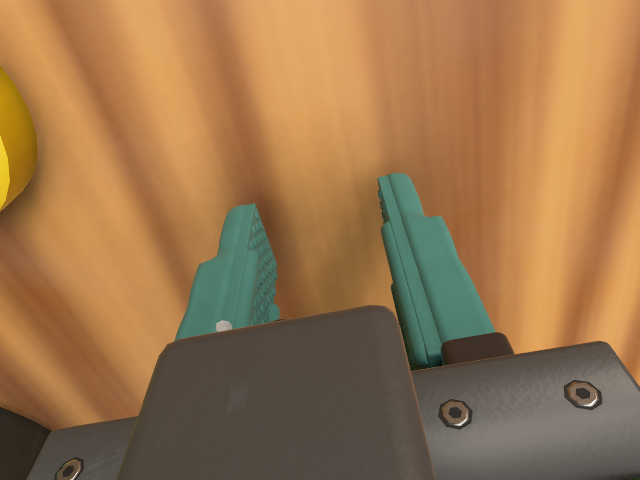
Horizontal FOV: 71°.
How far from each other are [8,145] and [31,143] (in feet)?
0.043

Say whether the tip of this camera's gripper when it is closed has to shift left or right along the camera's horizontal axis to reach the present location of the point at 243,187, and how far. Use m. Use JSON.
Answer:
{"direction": "left", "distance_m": 0.030}

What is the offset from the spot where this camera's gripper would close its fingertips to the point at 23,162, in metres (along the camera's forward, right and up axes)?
(-0.010, -0.099, 0.020)

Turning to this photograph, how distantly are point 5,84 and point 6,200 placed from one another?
1.45 inches

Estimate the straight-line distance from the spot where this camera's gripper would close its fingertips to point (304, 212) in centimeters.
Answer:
1.7

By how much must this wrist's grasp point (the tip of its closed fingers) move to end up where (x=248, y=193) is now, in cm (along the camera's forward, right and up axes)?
(0.9, -2.8, 1.1)

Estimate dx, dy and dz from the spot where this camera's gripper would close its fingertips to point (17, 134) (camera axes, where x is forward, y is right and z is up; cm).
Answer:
(-1.6, -9.7, 2.7)

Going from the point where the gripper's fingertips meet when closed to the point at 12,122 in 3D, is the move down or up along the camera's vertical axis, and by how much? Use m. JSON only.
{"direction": "up", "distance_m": 0.031}

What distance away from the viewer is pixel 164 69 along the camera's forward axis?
14.1 cm

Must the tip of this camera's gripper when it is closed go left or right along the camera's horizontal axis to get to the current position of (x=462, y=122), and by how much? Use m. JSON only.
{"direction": "right", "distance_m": 0.047}

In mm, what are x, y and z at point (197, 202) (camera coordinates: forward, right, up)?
(169, -46, 14)

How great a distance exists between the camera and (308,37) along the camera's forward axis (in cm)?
13.7

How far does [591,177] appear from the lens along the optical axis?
16.7 cm

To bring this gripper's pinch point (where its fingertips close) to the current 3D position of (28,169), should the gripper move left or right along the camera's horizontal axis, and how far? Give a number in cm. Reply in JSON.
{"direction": "left", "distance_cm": 10.1}

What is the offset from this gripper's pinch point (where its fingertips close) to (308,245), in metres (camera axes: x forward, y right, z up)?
(0.024, -0.006, -0.008)

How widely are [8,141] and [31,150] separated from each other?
1.4 centimetres

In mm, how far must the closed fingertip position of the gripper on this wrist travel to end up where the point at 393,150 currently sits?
36

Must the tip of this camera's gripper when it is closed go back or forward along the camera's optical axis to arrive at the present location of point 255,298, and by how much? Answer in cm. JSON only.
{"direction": "back", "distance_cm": 3.0}

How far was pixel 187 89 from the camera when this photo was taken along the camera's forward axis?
14.5 centimetres

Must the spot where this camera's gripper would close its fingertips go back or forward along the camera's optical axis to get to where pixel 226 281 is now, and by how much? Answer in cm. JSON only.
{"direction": "back", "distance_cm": 4.0}
